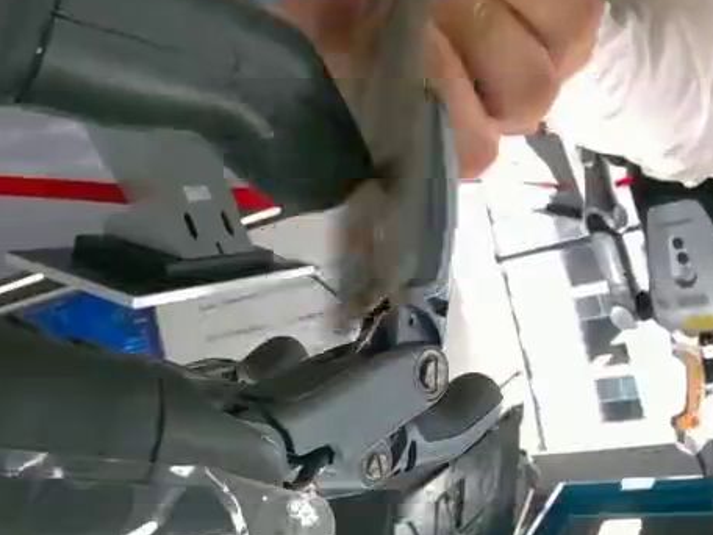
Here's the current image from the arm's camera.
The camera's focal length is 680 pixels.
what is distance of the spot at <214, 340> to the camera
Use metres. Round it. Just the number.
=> 6.1
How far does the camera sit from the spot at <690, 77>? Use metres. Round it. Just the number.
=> 0.7
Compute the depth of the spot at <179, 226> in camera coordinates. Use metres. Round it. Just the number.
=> 1.2
